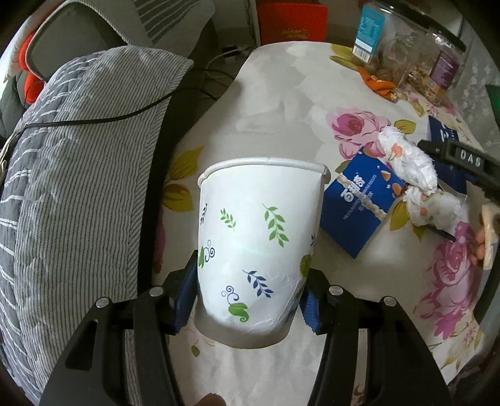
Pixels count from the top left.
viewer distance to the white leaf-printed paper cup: 7.4 cm
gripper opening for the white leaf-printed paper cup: 5.1 cm
